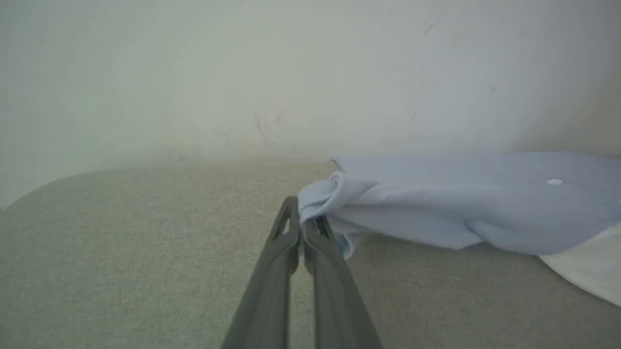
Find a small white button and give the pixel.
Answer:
(555,182)

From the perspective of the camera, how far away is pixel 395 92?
0.356 meters

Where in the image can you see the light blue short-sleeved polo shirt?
(461,203)

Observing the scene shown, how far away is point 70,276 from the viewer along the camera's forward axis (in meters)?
0.173

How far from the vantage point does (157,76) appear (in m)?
0.314

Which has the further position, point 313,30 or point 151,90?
point 151,90

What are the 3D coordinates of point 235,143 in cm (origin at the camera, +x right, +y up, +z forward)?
(-12.6, 7.1, 39.9)

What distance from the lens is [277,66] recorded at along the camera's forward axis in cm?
31.7

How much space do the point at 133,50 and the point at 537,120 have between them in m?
0.644

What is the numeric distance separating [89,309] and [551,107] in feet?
2.150

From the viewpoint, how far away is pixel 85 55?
28.6 cm

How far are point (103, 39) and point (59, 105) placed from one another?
0.450 feet

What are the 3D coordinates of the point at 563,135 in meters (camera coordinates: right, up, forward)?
(0.491, 0.097, 0.436)

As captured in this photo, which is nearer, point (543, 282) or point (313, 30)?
point (543, 282)

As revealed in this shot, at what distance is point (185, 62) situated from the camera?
1.000ft

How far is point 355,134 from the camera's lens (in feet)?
1.321

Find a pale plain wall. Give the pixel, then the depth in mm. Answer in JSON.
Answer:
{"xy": [242, 73], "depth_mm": 321}

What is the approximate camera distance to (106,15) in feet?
0.851

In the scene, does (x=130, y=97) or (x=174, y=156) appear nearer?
(x=130, y=97)

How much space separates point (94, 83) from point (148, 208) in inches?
9.07
